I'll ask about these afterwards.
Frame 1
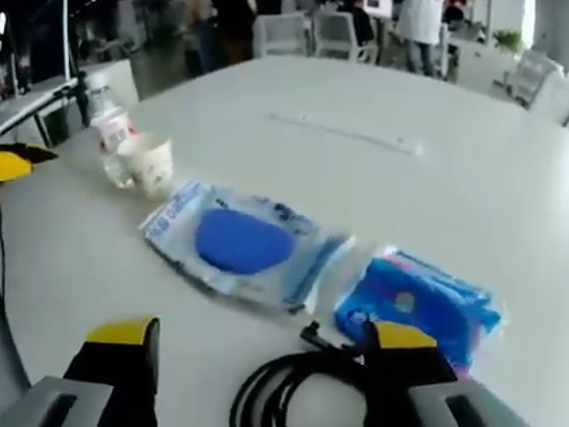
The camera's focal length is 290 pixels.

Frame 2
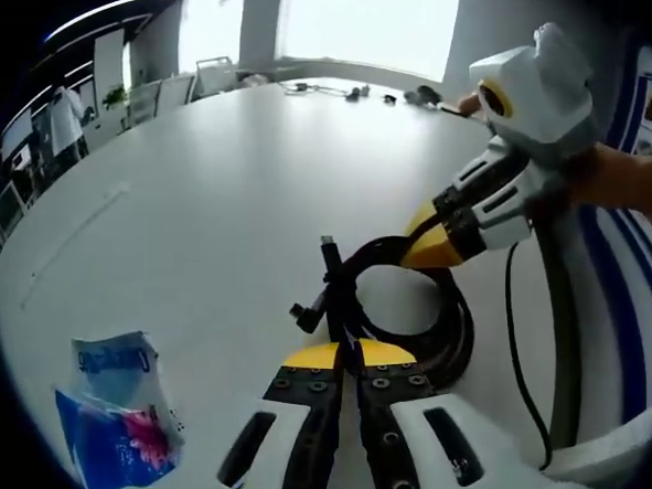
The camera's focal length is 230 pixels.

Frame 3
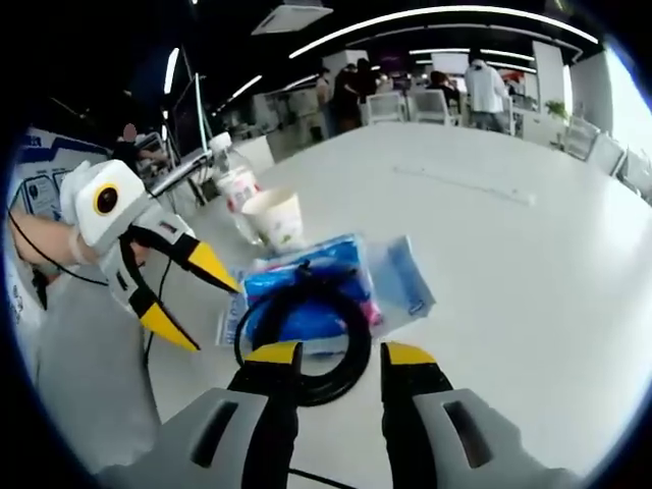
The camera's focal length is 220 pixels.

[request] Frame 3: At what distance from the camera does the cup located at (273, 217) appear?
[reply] 228 mm
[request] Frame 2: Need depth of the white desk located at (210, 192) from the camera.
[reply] 249 mm
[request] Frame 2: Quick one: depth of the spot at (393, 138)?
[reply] 419 mm
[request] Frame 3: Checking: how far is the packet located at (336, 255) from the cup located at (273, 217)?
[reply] 85 mm
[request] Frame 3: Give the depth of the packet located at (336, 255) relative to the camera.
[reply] 201 mm
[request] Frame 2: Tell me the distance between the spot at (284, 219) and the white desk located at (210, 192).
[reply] 109 mm
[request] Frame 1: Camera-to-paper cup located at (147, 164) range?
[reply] 313 mm
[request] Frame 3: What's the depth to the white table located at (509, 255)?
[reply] 193 mm
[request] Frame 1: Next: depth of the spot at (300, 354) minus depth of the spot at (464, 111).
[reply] -392 mm
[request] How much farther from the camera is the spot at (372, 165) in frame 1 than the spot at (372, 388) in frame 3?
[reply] 270 mm
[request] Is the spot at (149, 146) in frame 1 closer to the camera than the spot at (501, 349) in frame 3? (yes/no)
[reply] no
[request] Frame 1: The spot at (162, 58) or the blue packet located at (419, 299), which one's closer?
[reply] the blue packet located at (419, 299)
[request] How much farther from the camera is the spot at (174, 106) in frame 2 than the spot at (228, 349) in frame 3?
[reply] 879 mm
